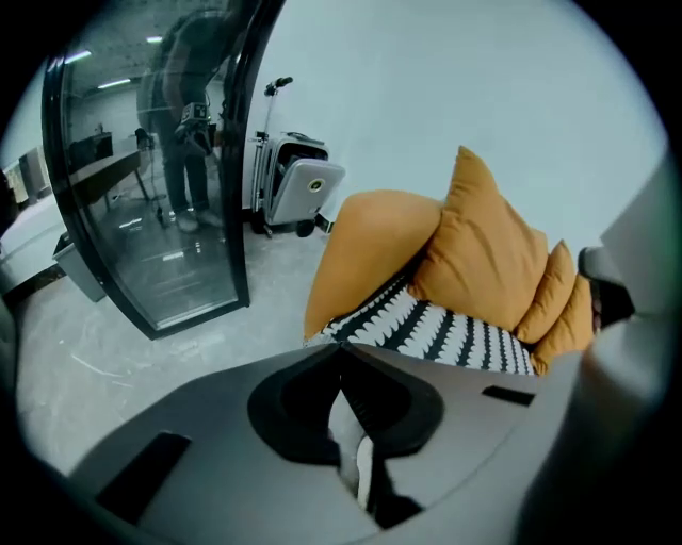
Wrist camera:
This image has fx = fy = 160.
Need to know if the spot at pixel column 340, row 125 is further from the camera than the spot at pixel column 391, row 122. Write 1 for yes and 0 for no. 1
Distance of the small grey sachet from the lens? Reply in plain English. I can't tell, because I don't see any small grey sachet.
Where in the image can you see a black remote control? I can't answer that: there isn't a black remote control in the photo.
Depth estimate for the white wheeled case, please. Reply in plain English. 66 cm from the camera.
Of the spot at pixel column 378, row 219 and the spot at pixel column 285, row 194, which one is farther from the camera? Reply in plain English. The spot at pixel column 285, row 194, it's more distant.
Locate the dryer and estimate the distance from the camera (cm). The camera can't see the dryer from here.
